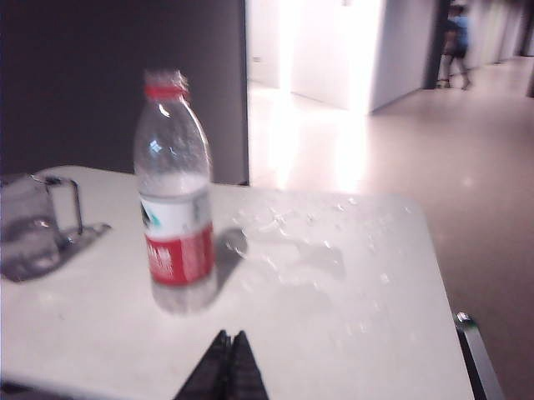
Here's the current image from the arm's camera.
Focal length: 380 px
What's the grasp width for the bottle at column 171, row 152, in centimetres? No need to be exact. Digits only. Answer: 6
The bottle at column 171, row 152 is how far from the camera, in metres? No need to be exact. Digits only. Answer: 0.32
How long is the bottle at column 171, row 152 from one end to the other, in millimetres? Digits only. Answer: 190
